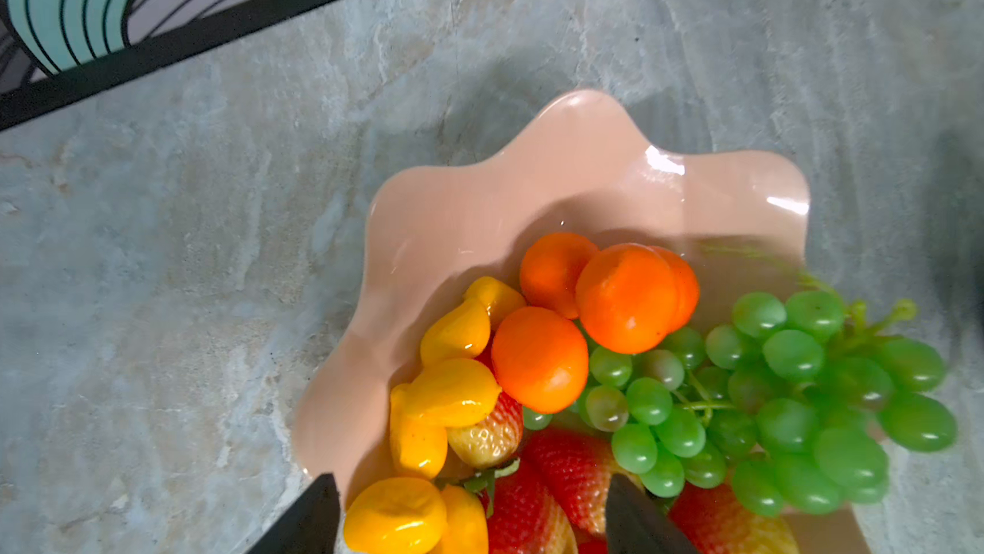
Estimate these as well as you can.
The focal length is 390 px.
(1) how far is the tangerine at [539, 345] in front of gripper along the direction its pointing
No need to be exact. Answer in a sentence.
Solution: The axial distance from the jaws to the tangerine at [539, 345] is 0.07m.
(2) how far is the shell-shaped peach-pink fruit bowl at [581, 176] in front of gripper along the direction its pointing
No need to be exact. Answer in a sentence.
Solution: The axial distance from the jaws to the shell-shaped peach-pink fruit bowl is 0.13m.
(3) how far is the longer yellow fruit at [394, 527] in front of gripper along the direction its pointing
No need to be exact. Answer in a sentence.
Solution: The axial distance from the jaws to the longer yellow fruit at [394, 527] is 0.03m.
(4) Lining up with the shell-shaped peach-pink fruit bowl — what's the left/right and up/down move for the gripper? No need to be exact. Answer in a sentence.
Solution: To face the shell-shaped peach-pink fruit bowl head-on, the hand should translate 0.06m right and 0.04m up.
(5) Relative to my gripper, is the longer yellow fruit at [394, 527] on the left or the right? Answer in a sentence.
Solution: The longer yellow fruit at [394, 527] lies to the gripper's left.
(6) Relative to the gripper, how far over to the left or right is the tangerine at [539, 345]? No need to be exact. Answer in a sentence.
Solution: The lateral offset of the tangerine at [539, 345] from the gripper fingertips is 0.03m right.
